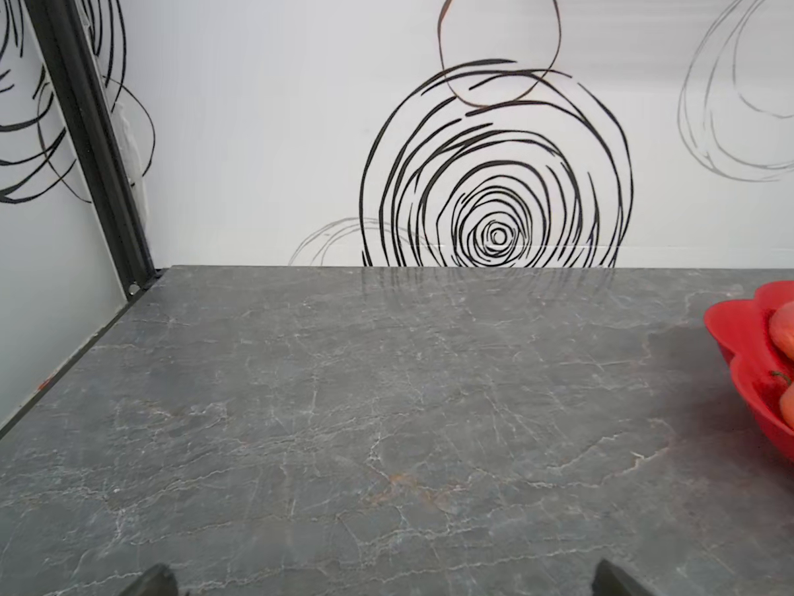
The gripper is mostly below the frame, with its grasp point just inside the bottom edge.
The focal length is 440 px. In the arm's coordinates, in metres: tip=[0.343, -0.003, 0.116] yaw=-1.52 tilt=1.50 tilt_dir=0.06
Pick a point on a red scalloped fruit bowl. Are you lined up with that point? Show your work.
Red scalloped fruit bowl: at (736, 320)
Going straight down, the gripper lands: below the image
Gap right in the image ~ 0.253 m
Gap up in the image ~ 0.223 m
Image right, in the arm's axes = (cos(yaw), sin(yaw)) = (cos(-1.52), sin(-1.52)) = (0.051, -0.999)
Image up, in the arm's axes = (-sin(yaw), cos(yaw)) = (0.999, 0.051)
Move = gap right * image right + gap up * image up = 0.253 * (0.051, -0.999) + 0.223 * (0.999, 0.051) = (0.236, -0.241) m
Target = tip + move = (0.343, -0.003) + (0.236, -0.241) = (0.579, -0.244) m
Distance to move = sqrt(0.236**2 + (-0.241)**2) = 0.337 m
Lined up (within 0.02 m)? 0.337 >= 0.02, so no
